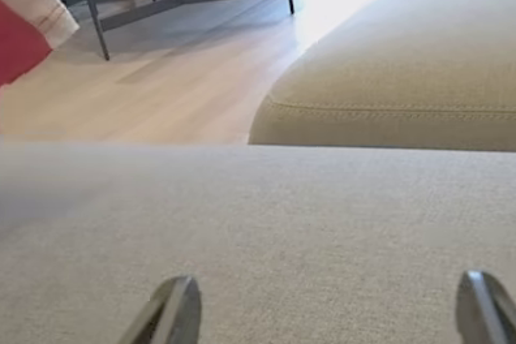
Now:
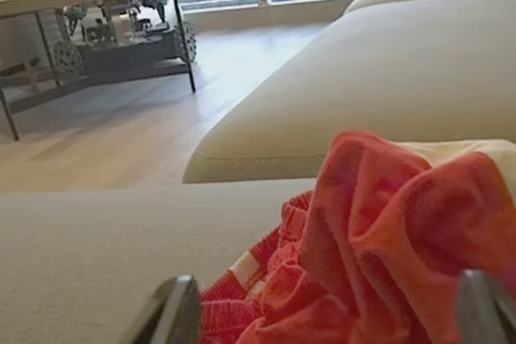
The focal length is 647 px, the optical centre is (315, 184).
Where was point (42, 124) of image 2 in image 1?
[134, 43]
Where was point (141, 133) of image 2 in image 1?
[233, 57]
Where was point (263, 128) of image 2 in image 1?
[353, 67]
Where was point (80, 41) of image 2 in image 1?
out of view
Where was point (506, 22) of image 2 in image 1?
out of view
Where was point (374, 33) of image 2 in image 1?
out of view
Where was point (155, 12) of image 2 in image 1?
out of view
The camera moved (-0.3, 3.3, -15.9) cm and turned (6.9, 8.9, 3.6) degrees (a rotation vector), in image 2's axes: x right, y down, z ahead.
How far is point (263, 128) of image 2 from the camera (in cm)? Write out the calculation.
In image 1: (353, 67)
Lens distortion: small
With the camera's turn undone = (353, 67) rotated by (-6.9, -8.9, -3.6) degrees = (247, 147)
Shift in y = 147 - 128 = 19 px
Pixels from centre = 147 - 184 = -37 px
Depth = (focal length × move down - pixels from centre × move ahead) / shift = (647 × 3.3 - (-37) × (-15.9)) / 19 = (2135.1 - 588.3) / 19 = 1546.8 / 19 = 81.4 cm
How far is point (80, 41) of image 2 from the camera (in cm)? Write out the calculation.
In image 1: out of view, so can't triangulate
Depth ≈ 278.6 cm
